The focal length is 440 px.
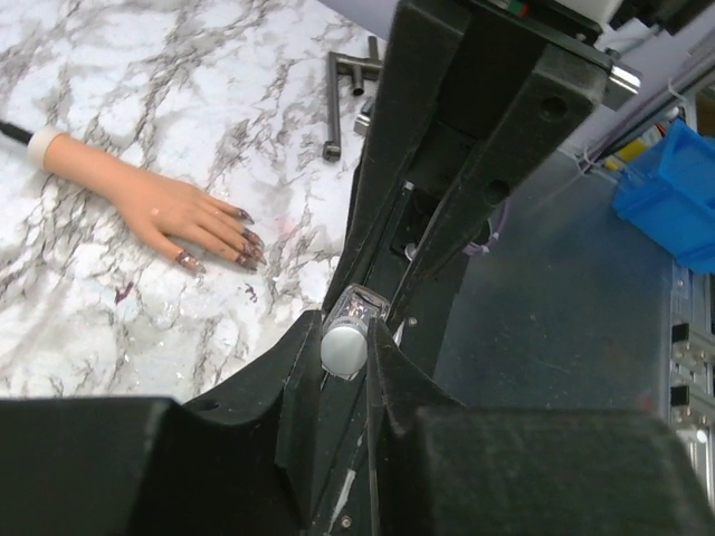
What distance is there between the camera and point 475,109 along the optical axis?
0.517ft

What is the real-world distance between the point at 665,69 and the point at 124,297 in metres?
0.802

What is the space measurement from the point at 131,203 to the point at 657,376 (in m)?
0.773

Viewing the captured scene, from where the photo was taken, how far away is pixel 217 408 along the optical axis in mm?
71

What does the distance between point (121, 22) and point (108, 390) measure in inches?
19.38

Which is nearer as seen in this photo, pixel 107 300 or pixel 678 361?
pixel 107 300

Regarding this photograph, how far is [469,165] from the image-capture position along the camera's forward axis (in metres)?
0.151

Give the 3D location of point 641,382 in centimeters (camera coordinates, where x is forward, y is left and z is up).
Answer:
(65.7, -42.7, -16.6)

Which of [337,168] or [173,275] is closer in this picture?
[173,275]

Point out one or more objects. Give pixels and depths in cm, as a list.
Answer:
- cap (344, 347): 14.3 cm

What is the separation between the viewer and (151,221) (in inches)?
18.58

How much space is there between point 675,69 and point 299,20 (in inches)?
22.84

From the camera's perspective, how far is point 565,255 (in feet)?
2.308

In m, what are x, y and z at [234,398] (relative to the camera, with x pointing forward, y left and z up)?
(0.077, 0.022, -0.022)

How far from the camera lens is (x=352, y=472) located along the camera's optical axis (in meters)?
0.470

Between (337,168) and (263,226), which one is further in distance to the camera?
(337,168)

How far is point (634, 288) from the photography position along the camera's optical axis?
2.389 ft

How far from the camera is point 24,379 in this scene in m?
0.406
